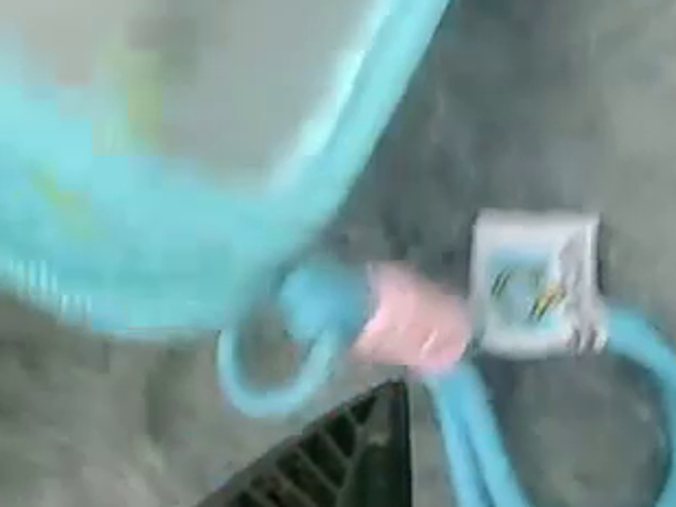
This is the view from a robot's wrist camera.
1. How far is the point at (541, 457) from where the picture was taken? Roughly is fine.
The point at (541, 457) sits about 8 inches away.
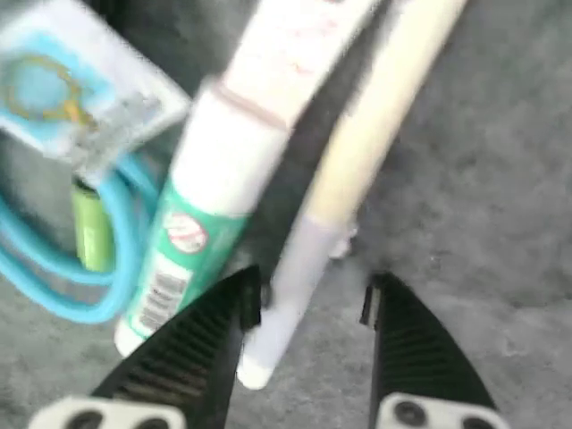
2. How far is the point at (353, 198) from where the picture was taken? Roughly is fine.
The point at (353, 198) sits about 4 inches away.
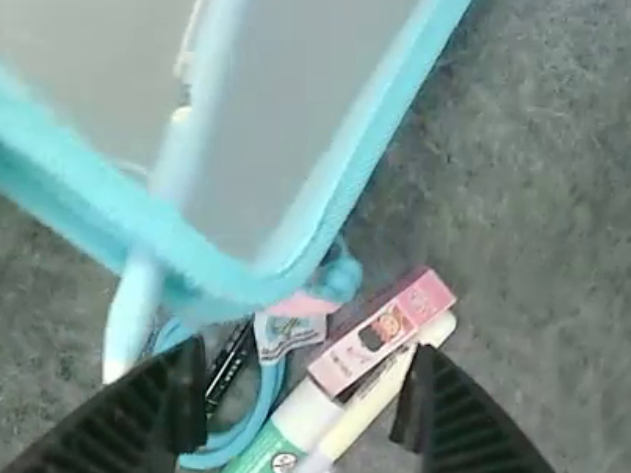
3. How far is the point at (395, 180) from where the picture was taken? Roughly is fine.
The point at (395, 180) sits about 11 inches away.
